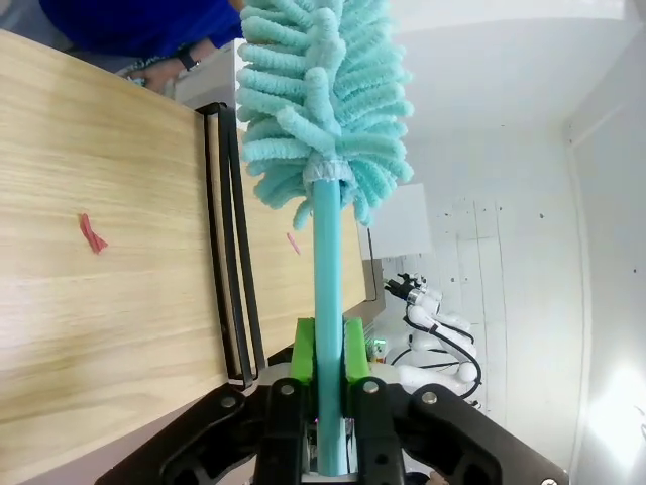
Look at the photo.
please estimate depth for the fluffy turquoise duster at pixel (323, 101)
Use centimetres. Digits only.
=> 12.0
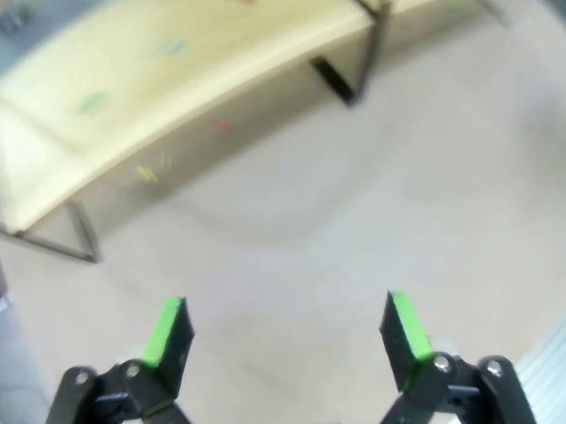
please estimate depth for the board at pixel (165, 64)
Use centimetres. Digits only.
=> 28.5
